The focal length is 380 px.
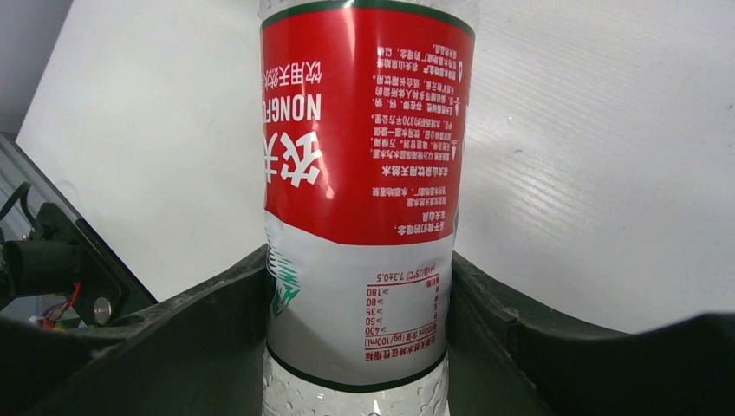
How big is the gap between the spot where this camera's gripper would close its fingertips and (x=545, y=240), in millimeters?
160

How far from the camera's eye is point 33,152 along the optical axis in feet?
1.72

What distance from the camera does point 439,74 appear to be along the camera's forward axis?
0.09m

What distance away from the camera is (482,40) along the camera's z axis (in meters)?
0.28

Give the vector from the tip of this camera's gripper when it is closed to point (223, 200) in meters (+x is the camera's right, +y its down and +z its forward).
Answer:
(-0.138, -0.024, 0.221)

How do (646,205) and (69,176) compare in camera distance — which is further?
(69,176)

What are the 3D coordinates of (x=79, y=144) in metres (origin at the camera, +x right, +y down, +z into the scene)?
(-0.370, -0.080, 0.479)

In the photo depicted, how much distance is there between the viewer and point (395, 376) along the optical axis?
0.10 meters

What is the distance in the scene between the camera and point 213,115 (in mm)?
384

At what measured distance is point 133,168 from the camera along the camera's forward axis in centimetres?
43.0

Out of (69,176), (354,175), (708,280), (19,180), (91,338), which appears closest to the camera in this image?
(91,338)

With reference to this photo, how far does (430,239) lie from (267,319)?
54 millimetres

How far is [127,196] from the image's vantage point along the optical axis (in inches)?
16.94

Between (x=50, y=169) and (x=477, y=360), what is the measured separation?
0.61 metres

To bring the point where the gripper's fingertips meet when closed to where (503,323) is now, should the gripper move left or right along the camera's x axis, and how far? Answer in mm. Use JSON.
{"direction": "right", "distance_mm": 32}

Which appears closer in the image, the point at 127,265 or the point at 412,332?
the point at 412,332

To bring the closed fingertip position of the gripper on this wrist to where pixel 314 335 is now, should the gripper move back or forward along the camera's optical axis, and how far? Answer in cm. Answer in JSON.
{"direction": "back", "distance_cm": 5.4}

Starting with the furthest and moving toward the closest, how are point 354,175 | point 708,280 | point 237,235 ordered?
point 237,235 > point 708,280 > point 354,175

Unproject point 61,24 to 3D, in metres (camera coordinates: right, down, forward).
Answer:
(-0.441, -0.264, 0.537)

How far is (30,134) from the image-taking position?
52.8cm

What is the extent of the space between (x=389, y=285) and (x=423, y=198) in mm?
23

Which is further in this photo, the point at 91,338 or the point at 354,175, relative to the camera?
the point at 354,175

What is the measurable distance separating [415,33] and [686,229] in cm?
23.0

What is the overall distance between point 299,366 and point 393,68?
0.258 feet

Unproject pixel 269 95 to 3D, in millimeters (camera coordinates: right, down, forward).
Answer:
(-25, -29, 97)

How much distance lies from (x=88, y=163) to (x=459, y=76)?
1.723 feet

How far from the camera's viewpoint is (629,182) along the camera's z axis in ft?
0.77
